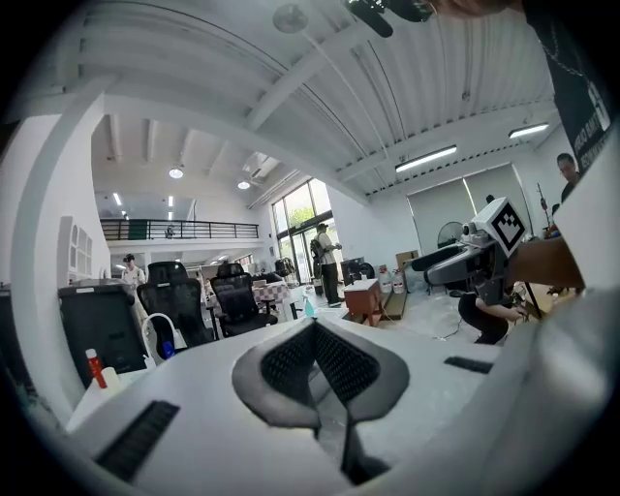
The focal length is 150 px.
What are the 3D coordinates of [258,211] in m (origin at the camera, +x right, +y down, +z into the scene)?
(-3.004, -1.983, 7.960)

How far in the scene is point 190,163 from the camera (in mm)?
4897

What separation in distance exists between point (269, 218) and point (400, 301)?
22.046ft

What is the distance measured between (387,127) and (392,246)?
3.253m

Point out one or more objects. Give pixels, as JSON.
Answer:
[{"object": "windows", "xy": [299, 204]}]

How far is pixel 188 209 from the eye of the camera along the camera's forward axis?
5780 mm

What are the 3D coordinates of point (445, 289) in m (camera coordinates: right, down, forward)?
(3.238, 1.036, 2.732)

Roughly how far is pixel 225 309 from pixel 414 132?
149.70 inches

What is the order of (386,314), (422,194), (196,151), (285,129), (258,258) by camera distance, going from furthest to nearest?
(258,258) → (196,151) → (422,194) → (386,314) → (285,129)

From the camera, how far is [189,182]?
5.459 metres

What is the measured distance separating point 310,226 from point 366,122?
475.0cm

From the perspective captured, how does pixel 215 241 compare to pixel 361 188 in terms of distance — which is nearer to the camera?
pixel 361 188

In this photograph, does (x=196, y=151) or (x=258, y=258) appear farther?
(x=258, y=258)

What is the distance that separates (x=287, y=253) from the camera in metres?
7.121

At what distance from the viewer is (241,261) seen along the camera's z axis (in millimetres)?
8083

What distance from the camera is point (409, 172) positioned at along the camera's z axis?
10.485 ft

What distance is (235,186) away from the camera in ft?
23.960

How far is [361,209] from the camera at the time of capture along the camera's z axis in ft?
14.995
